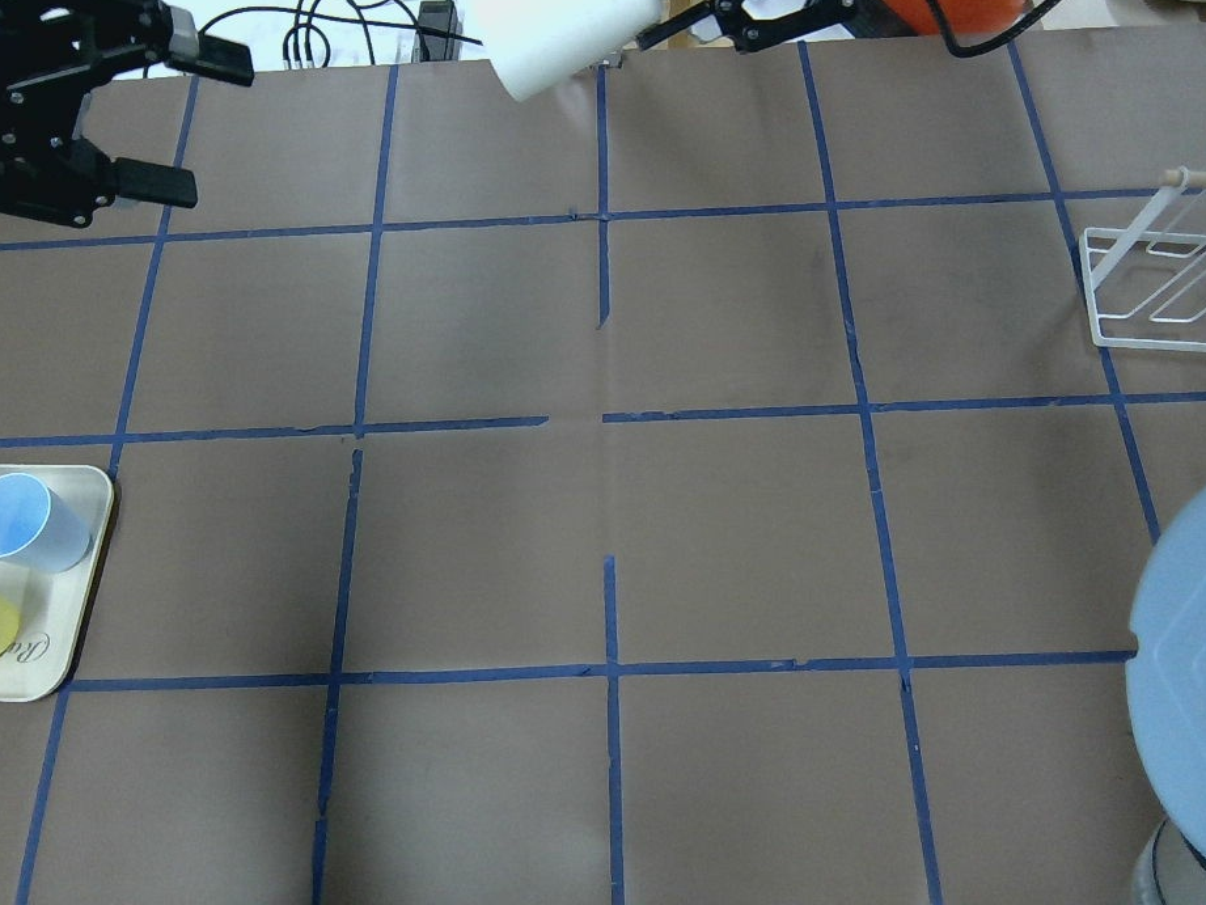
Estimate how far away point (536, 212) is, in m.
0.990
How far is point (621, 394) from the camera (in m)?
0.895
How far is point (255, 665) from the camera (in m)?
0.803
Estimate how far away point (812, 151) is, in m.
0.999
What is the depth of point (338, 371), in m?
0.921
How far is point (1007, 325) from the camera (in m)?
0.901
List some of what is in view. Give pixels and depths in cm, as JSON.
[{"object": "blue cup near tray corner", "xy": [13, 516], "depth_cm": 83.1}]
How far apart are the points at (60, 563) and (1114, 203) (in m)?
1.093
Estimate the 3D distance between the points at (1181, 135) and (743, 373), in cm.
56.0
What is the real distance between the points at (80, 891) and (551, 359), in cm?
60.5
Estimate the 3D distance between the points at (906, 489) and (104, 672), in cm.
73.6
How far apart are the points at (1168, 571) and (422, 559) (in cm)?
66.0
